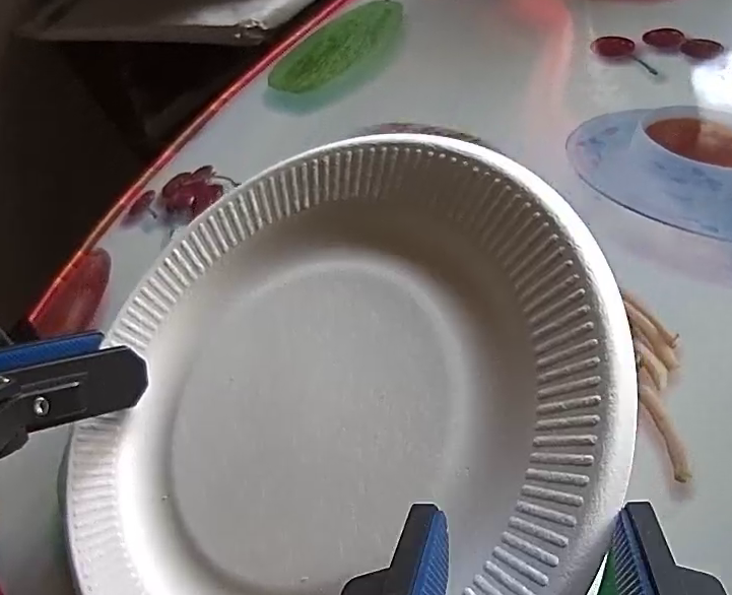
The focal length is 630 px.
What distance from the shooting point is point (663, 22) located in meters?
0.26

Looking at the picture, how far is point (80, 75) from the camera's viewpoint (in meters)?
0.97

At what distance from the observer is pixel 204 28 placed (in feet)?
1.57

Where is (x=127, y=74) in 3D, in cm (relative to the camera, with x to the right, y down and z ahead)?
(-40.1, -35.7, 91.9)

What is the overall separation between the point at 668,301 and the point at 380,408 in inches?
3.70

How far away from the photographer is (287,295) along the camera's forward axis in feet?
0.60

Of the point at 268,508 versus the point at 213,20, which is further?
the point at 213,20

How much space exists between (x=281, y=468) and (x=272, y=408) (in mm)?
17

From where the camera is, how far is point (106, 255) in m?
0.31

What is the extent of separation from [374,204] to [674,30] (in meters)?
0.19

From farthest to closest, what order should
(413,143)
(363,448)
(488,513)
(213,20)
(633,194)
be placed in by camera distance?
(213,20) > (633,194) > (413,143) > (363,448) > (488,513)

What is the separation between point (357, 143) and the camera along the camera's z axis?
183 mm

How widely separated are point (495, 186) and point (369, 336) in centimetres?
5.0

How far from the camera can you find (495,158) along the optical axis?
0.528ft

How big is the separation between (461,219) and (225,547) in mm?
106

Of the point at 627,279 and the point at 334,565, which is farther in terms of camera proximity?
the point at 627,279

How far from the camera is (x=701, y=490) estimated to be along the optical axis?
0.450 ft

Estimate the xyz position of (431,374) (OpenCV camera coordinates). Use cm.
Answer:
(1.6, 1.8, 14.9)

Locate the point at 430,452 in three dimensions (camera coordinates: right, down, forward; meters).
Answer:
(0.014, 0.035, 0.139)

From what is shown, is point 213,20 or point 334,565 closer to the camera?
point 334,565

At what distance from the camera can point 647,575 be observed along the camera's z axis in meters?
0.08

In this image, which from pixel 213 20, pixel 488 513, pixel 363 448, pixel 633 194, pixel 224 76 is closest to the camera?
pixel 488 513

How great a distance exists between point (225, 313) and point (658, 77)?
19.7 cm
